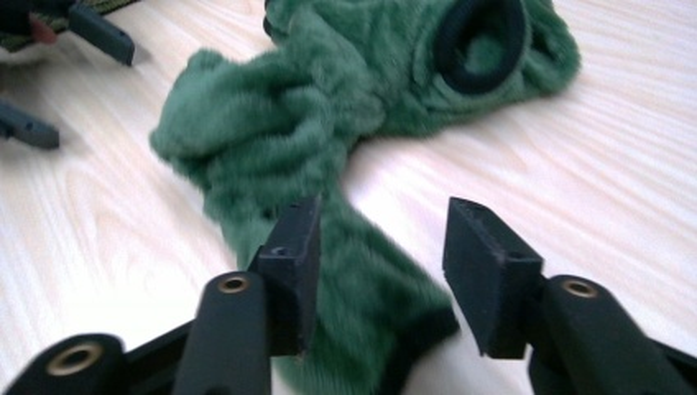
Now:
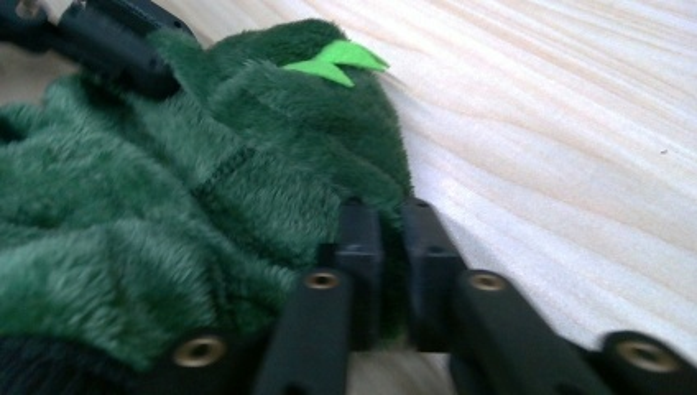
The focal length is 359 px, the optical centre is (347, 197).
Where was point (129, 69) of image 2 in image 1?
out of view
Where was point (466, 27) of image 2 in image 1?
out of view
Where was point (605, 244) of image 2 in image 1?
[632, 68]
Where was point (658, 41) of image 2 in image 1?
out of view
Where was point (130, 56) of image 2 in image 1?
out of view
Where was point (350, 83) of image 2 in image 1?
out of view
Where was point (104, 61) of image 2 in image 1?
out of view
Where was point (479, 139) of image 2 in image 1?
hidden
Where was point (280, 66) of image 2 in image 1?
out of view
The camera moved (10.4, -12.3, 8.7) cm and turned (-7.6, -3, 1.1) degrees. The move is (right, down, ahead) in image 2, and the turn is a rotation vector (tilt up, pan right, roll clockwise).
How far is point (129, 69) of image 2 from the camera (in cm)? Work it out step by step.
Match in image 1: out of view, so can't triangulate
Depth by eye ≈ 11.7 cm
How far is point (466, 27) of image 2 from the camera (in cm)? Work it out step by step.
Match in image 1: out of view, so can't triangulate
Depth by eye ≈ 15.4 cm
